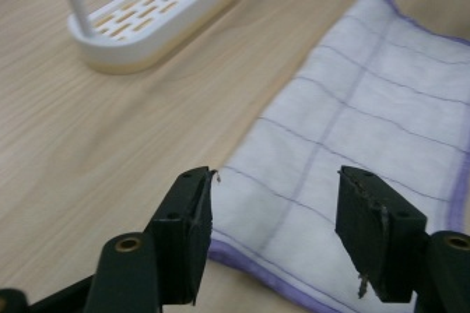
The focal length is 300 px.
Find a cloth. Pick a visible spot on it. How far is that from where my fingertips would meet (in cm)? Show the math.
Where the fingertips would meet: pixel (277, 187), depth ~ 11.4 cm
Cloth: pixel (378, 109), depth ~ 22.2 cm
Forward = object depth - fingertip depth = 22.2 - 11.4 = 10.8 cm
Right of the fingertips ~ 8.3 cm
Down from the fingertips ~ -5.0 cm
Straight-line distance = sqrt(forward**2 + right**2 + down**2) = sqrt(10.8**2 + 8.3**2 + (-5.0)**2) = 14.5 cm
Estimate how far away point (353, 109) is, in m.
0.220
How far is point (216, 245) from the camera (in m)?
0.158
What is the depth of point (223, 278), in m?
0.151
